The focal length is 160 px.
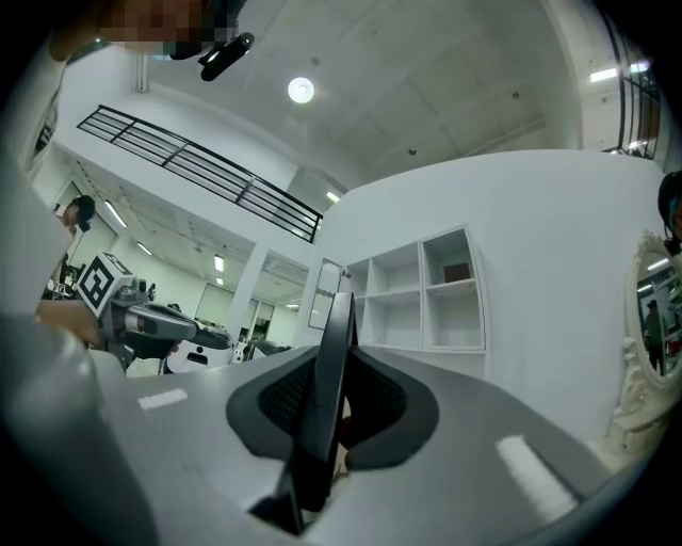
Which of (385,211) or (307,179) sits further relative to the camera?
(307,179)

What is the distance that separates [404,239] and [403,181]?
0.873 m

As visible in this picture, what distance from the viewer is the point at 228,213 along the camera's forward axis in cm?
221.6

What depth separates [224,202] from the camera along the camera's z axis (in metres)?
2.203

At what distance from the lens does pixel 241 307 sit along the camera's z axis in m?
2.048

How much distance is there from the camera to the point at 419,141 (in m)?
3.178

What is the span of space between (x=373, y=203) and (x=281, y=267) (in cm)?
223.6

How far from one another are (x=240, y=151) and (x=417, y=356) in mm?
4643

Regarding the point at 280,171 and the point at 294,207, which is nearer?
the point at 294,207

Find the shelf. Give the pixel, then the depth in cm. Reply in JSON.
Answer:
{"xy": [420, 289], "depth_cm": 85.0}

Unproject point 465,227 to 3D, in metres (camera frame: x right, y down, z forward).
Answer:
(0.708, -0.227, 0.752)

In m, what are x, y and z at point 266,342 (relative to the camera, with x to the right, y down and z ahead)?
(-0.781, 0.818, 1.604)

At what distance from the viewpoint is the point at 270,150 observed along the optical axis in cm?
336.3

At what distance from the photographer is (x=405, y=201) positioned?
1.588 metres

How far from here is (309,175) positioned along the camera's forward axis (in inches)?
152.22

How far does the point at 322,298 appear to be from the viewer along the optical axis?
125.1cm

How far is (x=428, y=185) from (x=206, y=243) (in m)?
4.407
